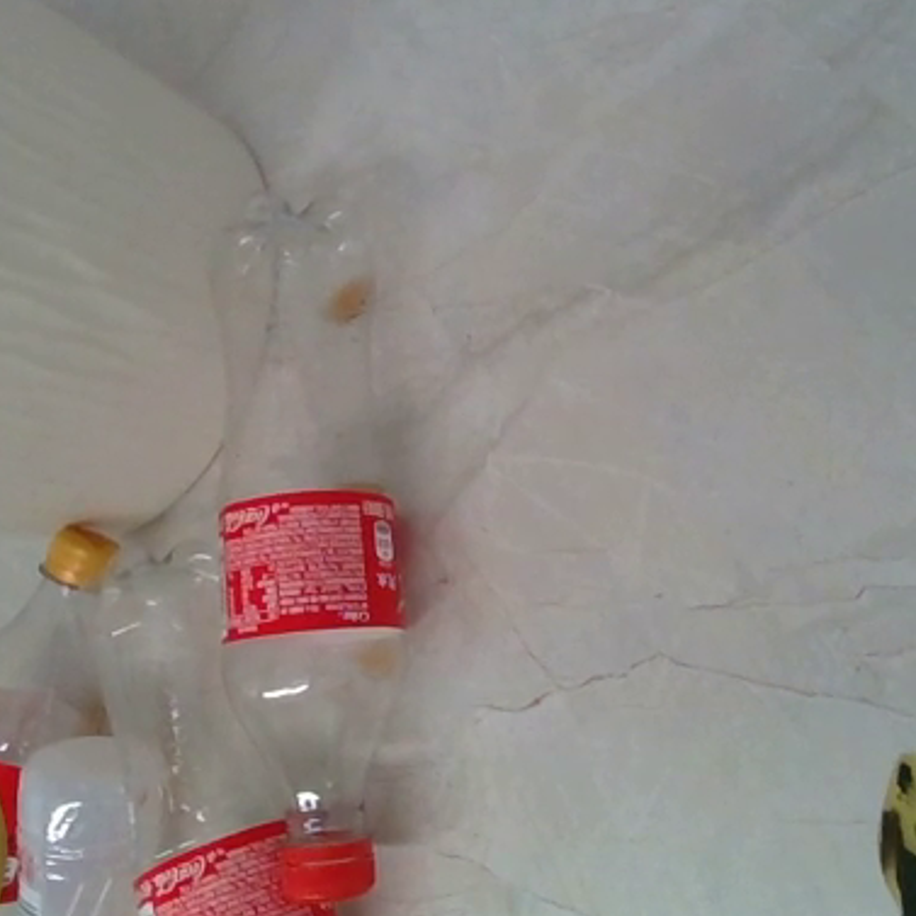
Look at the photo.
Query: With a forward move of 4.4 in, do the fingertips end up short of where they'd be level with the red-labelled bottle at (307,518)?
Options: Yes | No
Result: Yes
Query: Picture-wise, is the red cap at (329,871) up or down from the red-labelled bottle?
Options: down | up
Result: down
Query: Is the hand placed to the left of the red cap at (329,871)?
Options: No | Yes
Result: No
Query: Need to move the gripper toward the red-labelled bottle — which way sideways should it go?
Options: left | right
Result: left
